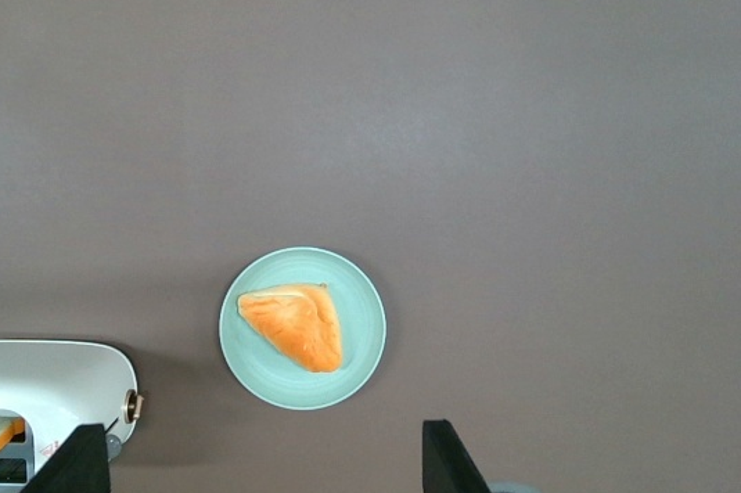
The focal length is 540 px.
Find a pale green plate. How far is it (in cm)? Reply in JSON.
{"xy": [268, 373], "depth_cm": 66.3}
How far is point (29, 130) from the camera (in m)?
0.648
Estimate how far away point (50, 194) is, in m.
0.655
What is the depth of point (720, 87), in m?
0.638
